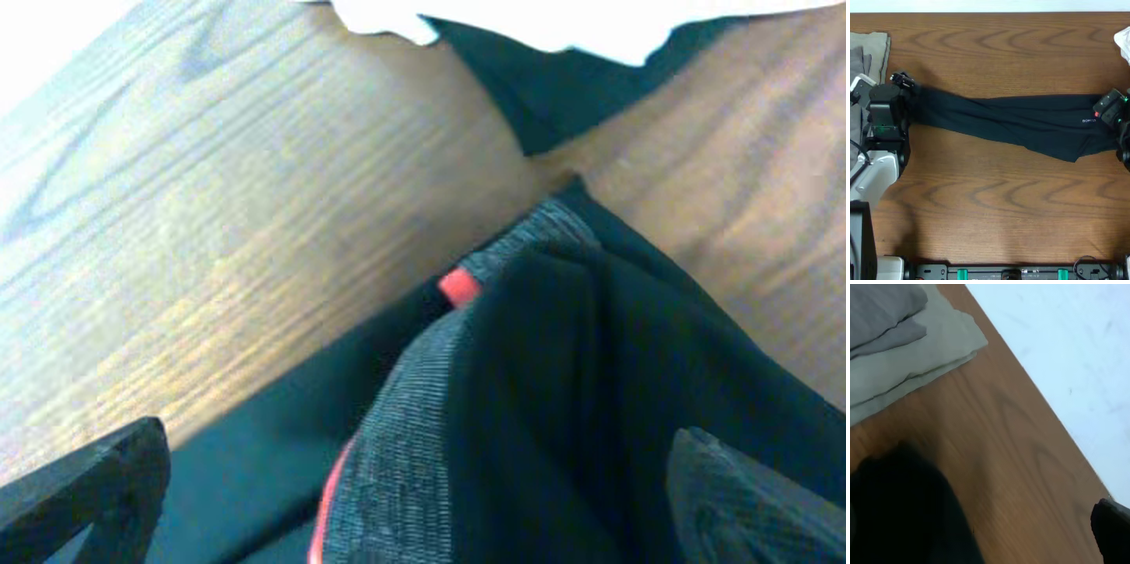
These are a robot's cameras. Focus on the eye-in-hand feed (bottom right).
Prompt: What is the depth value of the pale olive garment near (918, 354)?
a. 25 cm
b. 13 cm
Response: a

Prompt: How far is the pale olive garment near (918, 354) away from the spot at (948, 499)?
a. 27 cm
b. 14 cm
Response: b

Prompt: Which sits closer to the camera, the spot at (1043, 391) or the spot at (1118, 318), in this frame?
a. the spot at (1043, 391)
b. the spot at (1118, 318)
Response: b

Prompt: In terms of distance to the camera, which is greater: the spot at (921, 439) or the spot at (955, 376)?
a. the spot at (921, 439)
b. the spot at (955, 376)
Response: b

